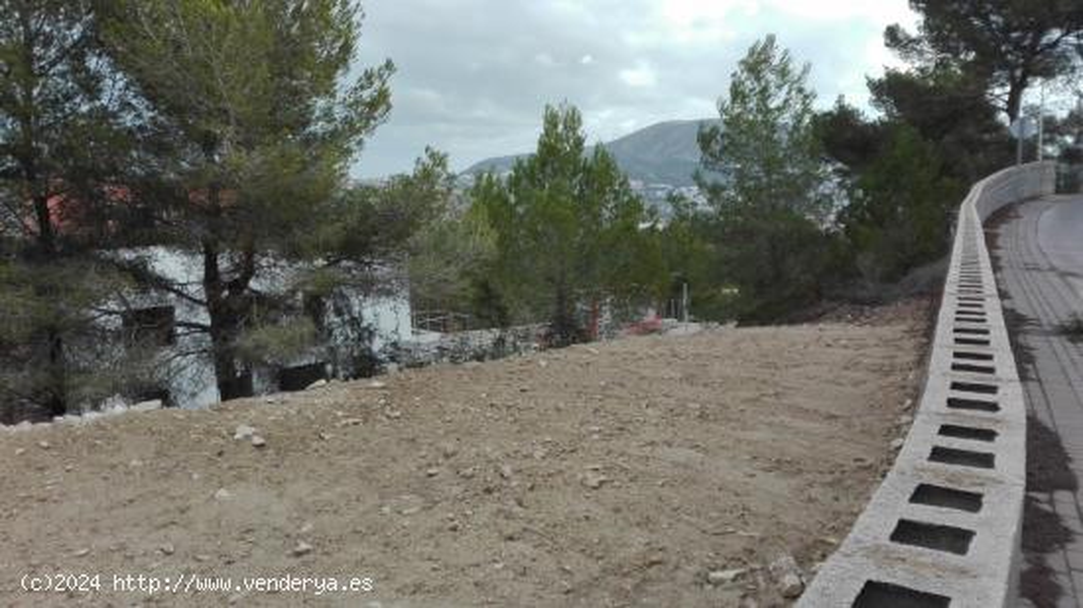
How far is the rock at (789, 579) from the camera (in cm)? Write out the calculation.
Edge pixels: (779, 555), (796, 596)
Real size ≈ 15.7 cm
Size in the image = √((796 − 779)² + (596 − 555)²) = 44 px
Focal length ≈ 750 px
Depth = focal length × real size / size in the image = 750 × 15.7 / 44 = 267.6 cm
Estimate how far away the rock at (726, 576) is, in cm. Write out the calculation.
Edge pixels: (707, 575), (746, 571)
Real size ≈ 14.4 cm
Size in the image = √((746 − 707)² + (575 − 571)²) = 39 px
Depth = focal length × real size / size in the image = 750 × 14.4 / 39 = 276.9 cm
